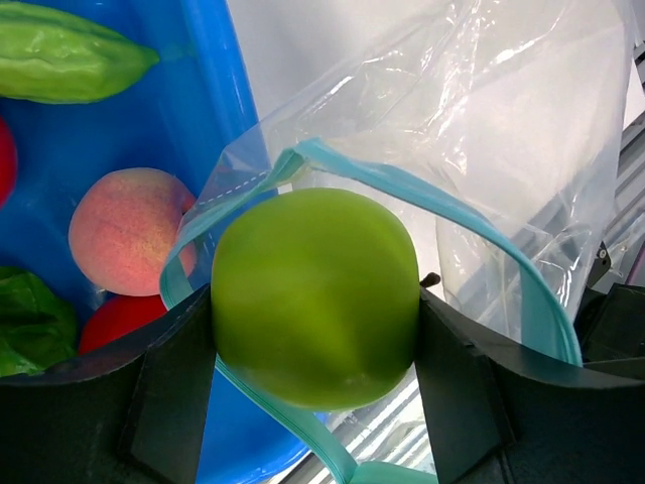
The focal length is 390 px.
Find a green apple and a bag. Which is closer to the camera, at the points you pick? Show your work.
Green apple: pixel (314, 289), depth ~ 11.2 cm
Bag: pixel (476, 123), depth ~ 35.8 cm
Comparison: 11.2 < 35.8
Closer to the camera: green apple
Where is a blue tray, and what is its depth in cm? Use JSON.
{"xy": [173, 121], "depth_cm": 25.9}
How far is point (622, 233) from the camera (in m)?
0.459
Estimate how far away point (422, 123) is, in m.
0.338
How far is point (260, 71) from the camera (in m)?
0.285
